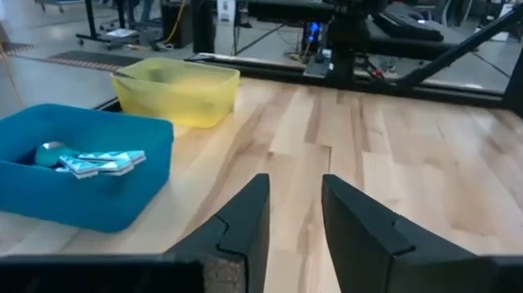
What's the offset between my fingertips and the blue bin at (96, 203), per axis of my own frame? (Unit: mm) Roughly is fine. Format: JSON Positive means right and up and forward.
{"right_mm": -161, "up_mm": -102, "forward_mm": 149}
